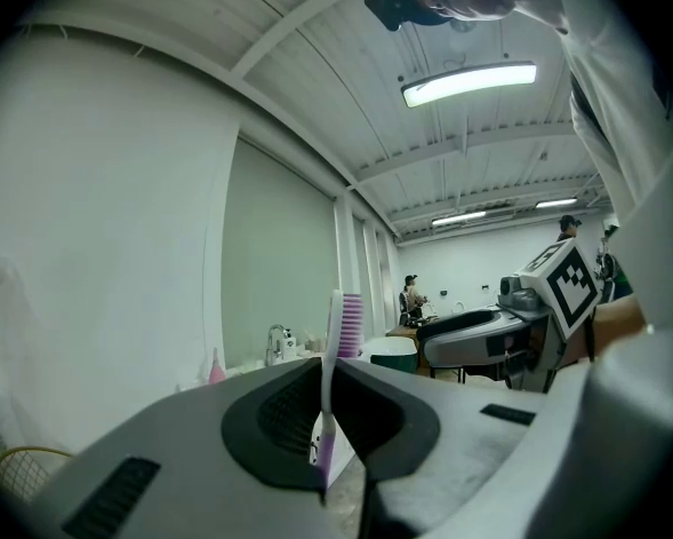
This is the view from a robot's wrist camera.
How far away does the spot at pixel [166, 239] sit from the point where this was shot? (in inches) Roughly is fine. 23
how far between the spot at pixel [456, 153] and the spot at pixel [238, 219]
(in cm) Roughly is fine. 249
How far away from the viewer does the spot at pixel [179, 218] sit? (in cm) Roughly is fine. 64
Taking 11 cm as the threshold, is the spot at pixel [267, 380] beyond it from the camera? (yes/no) no
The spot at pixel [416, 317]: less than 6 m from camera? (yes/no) yes
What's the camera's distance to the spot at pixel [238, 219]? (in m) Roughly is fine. 1.08
